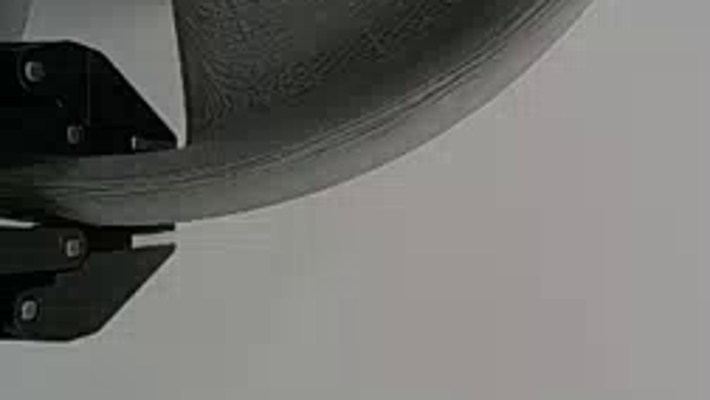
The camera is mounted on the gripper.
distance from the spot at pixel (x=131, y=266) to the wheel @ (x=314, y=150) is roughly 0.050 meters
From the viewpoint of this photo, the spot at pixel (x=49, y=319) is 0.121 meters away.
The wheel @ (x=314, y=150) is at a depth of 0.119 meters.
